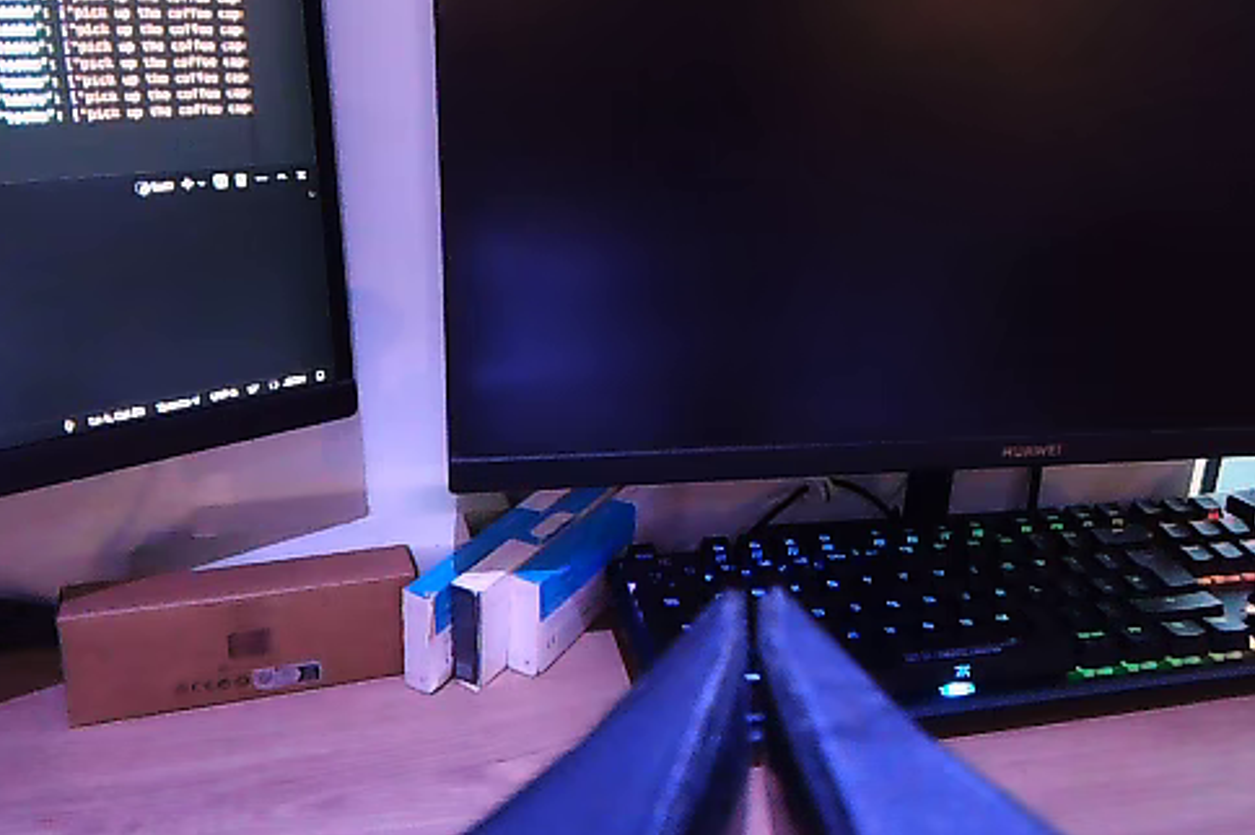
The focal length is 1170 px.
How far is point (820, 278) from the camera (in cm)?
53.4
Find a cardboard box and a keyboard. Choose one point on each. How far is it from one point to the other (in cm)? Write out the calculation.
Cardboard box: pixel (247, 631), depth ≈ 53.7 cm
Keyboard: pixel (1085, 602), depth ≈ 60.3 cm
Gap in the image plane ≈ 40.4 cm
Depth gap = 60.3 - 53.7 = 6.6 cm
Distance = √(gap in the image plane² + depth gap²) = √(40.4² + 6.6²) = 40.9 cm
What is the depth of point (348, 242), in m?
0.548
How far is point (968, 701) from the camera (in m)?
0.540
